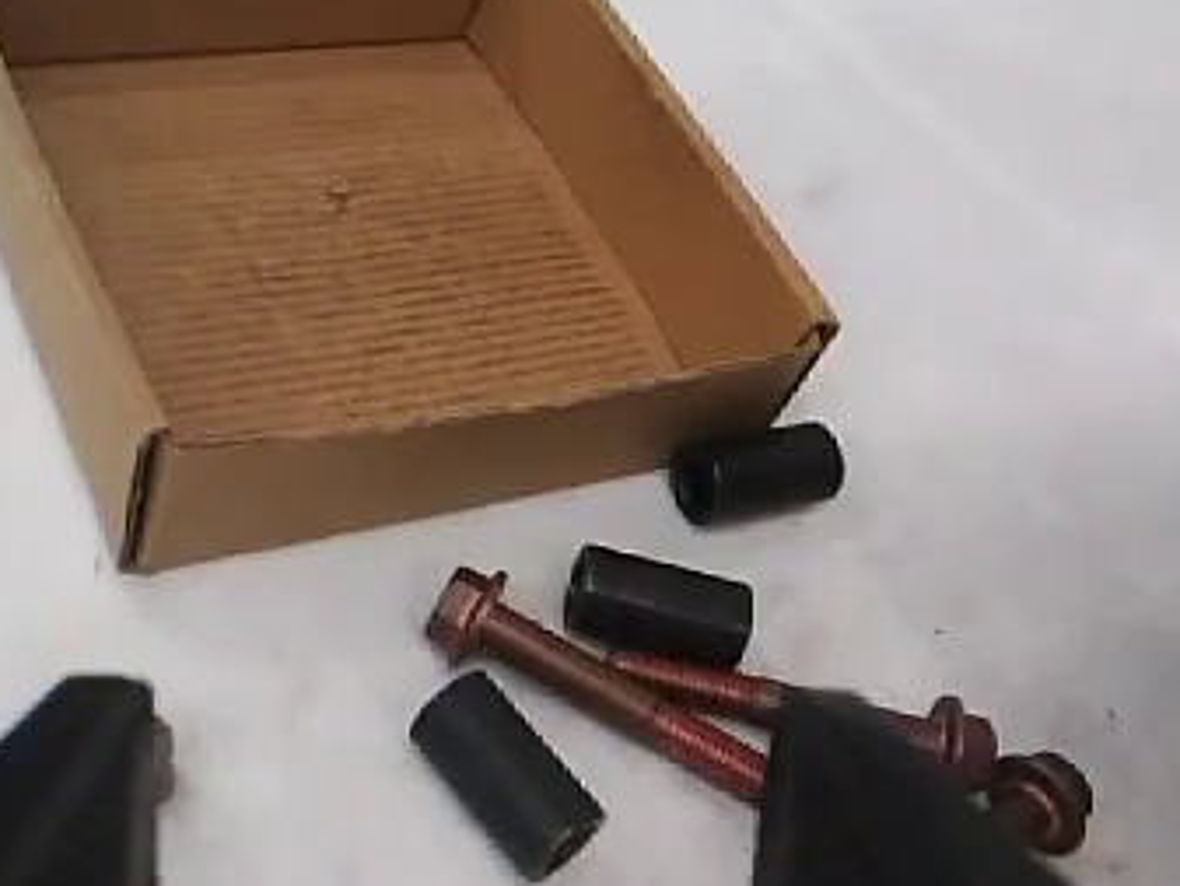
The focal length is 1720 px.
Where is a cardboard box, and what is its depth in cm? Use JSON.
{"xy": [365, 481], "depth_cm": 32.7}
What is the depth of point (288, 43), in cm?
44.3
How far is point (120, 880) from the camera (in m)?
0.110
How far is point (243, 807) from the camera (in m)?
0.294
